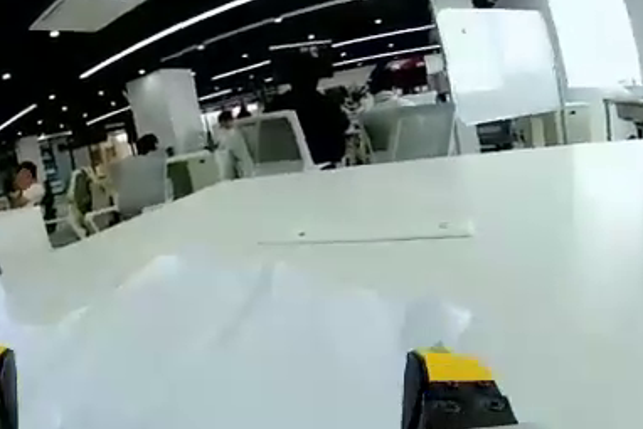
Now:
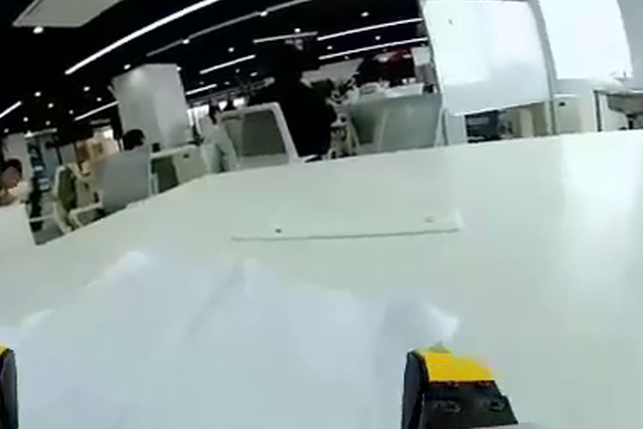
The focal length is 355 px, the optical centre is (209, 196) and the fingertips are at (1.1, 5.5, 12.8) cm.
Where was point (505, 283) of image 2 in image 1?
[514, 284]
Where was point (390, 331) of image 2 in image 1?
[409, 329]
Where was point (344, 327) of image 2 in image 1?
[369, 323]
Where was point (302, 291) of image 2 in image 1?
[329, 291]
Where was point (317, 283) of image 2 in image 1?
[342, 283]
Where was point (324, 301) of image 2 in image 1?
[349, 300]
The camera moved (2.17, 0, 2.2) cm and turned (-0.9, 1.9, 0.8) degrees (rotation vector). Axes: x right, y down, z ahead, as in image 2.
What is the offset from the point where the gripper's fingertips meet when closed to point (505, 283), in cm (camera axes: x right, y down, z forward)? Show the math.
Same point in image 1: (514, 284)
Lens distortion: too large to triangulate
Depth ≈ 19.8 cm
Right of the camera ≈ 23.1 cm
Down from the camera ≈ 6.8 cm
From the fingertips = (right, down, depth) − fingertips = (23.1, 6.8, 19.8) − (1.1, 5.5, 12.8) = (22.0, 1.3, 7.0) cm
Between the fingers? no
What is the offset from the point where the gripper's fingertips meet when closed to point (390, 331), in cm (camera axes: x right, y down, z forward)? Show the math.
Same point in image 1: (409, 329)
Lens distortion: too large to triangulate
Depth ≈ 20.5 cm
Right of the camera ≈ 12.2 cm
Down from the camera ≈ 9.2 cm
From the fingertips = (right, down, depth) − fingertips = (12.2, 9.2, 20.5) − (1.1, 5.5, 12.8) = (11.1, 3.7, 7.7) cm
Between the fingers? no
